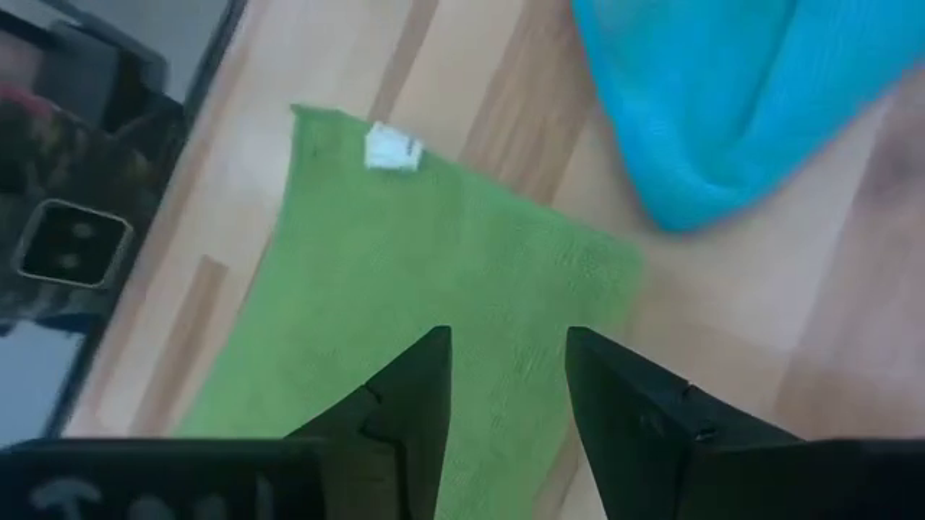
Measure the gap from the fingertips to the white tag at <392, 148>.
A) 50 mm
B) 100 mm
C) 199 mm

B)

